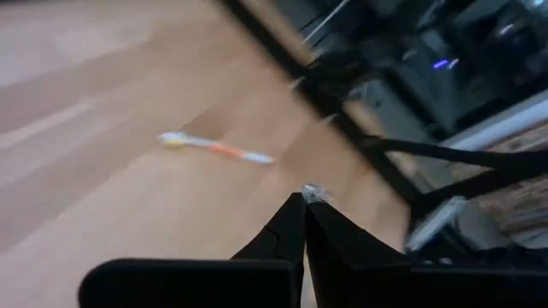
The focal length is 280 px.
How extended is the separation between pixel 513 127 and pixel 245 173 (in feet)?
12.21

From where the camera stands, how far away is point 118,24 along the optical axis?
42.0 centimetres

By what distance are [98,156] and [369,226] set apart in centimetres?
48.0

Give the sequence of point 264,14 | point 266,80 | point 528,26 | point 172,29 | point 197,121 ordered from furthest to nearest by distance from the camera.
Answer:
point 528,26, point 264,14, point 266,80, point 172,29, point 197,121

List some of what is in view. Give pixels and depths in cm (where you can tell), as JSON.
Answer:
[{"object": "orange-and-white toothbrush", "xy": [217, 147], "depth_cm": 42.4}, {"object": "small clear scrap", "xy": [312, 192]}]

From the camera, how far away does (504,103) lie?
10.065 feet

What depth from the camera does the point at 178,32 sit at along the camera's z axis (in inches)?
19.23

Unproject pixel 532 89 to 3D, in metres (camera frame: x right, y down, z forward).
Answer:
(2.711, -0.715, 2.907)

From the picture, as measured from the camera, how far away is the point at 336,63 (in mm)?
573

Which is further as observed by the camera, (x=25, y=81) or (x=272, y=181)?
(x=272, y=181)

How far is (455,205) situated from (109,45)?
0.72 meters

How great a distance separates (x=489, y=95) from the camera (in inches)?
123.47

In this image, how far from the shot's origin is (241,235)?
37.9 cm

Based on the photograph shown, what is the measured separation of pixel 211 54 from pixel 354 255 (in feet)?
1.70

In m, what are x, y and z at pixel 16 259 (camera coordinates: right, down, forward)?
(-0.227, 0.090, 0.240)

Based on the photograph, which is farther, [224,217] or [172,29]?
[172,29]

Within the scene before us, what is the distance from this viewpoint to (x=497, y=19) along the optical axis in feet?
9.20

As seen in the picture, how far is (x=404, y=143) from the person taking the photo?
0.61m
